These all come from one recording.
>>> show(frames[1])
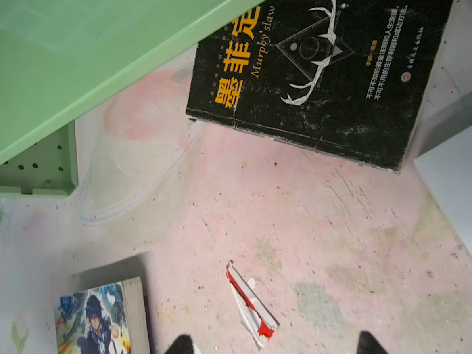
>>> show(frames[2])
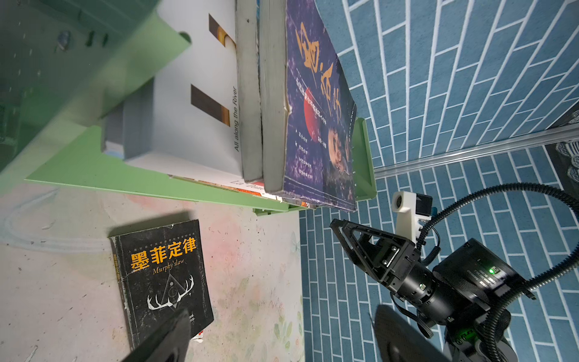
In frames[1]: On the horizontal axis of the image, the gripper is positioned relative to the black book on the left.
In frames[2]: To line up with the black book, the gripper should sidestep left.
